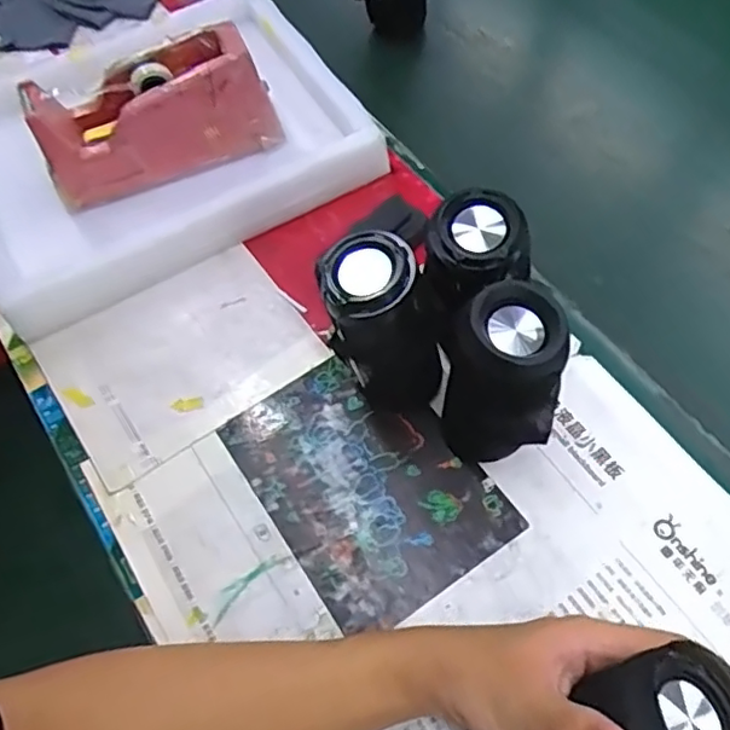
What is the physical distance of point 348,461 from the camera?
510 millimetres

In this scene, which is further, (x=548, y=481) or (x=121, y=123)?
(x=121, y=123)

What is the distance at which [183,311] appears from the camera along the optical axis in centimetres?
60.1

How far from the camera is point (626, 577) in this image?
445mm

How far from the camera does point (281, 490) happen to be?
0.506 metres

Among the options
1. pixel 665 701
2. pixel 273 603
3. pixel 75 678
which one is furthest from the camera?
pixel 273 603

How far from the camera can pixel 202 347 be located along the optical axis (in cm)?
57.8

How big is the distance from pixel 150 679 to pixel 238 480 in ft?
0.506

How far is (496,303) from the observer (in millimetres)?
391

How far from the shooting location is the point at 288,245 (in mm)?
638

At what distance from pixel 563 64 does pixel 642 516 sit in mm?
979

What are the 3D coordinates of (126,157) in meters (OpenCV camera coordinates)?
(-0.204, -0.178, 0.610)

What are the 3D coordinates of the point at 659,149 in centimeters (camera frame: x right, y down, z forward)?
(60.1, -44.0, 135.1)

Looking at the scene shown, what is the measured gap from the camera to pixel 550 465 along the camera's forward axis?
483 millimetres

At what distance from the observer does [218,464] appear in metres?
0.523

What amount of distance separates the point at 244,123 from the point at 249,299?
0.549ft

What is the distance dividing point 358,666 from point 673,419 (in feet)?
0.960

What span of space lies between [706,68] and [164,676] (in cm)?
134.5

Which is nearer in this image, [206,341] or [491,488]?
[491,488]

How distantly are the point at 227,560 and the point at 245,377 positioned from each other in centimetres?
14.6

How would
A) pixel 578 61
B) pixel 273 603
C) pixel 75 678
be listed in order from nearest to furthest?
pixel 75 678
pixel 273 603
pixel 578 61

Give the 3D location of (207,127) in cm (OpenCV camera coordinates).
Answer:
(-13.8, -20.9, 61.9)

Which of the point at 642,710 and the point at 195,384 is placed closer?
the point at 642,710
